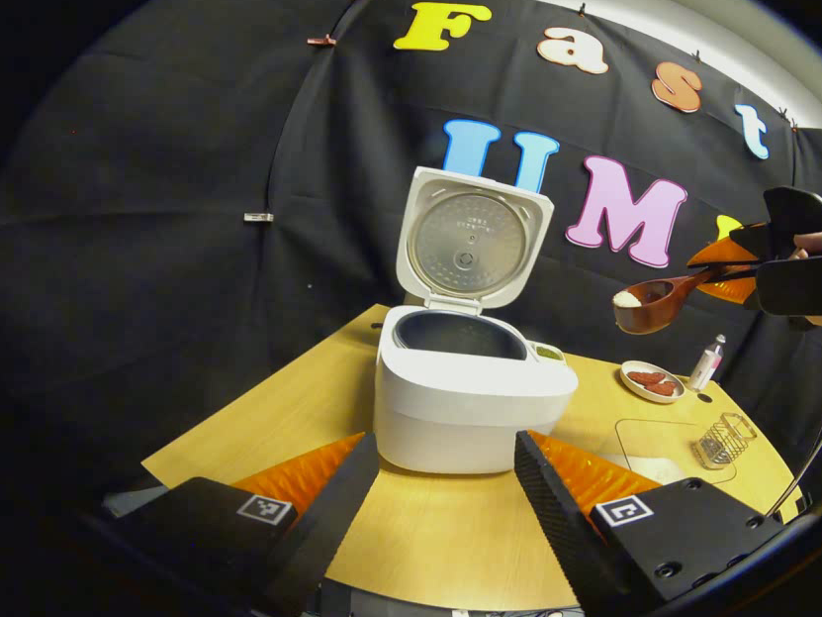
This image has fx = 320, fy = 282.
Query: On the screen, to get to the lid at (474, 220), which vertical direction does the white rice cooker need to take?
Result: Up.
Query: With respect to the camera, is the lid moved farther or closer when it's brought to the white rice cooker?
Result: Closer.
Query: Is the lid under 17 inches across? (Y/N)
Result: Y.
